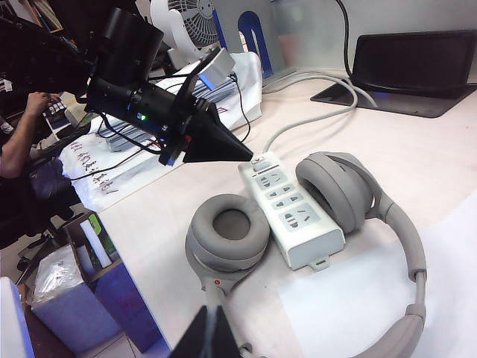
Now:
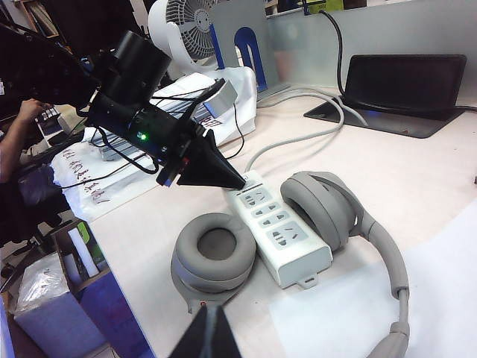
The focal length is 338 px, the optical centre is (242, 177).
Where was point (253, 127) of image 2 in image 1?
[259, 114]
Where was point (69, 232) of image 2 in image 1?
[81, 224]
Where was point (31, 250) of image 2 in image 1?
[45, 243]
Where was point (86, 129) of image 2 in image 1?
[92, 120]
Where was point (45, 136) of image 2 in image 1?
[53, 130]
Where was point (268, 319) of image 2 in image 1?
[280, 303]
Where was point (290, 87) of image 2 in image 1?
[296, 71]
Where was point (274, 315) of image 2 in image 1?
[286, 298]
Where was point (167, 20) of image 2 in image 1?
[169, 8]
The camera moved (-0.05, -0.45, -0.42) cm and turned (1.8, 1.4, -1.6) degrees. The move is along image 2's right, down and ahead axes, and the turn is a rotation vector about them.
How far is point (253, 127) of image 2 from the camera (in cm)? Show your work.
Match in image 1: (259, 114)
Lens distortion: small
With the camera's turn undone = (259, 114) rotated by (-1.8, -1.4, 1.6) degrees = (252, 125)
Shift in y = 125 - 127 = -2 px, too small to triangulate
Depth ≈ 69.1 cm
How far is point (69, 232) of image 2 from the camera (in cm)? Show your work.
Match in image 1: (81, 224)
Lens distortion: small
With the camera's turn undone = (81, 224) rotated by (-1.8, -1.4, 1.6) degrees = (69, 231)
Shift in y = 231 - 232 = -1 px, too small to triangulate
Depth ≈ 123.0 cm
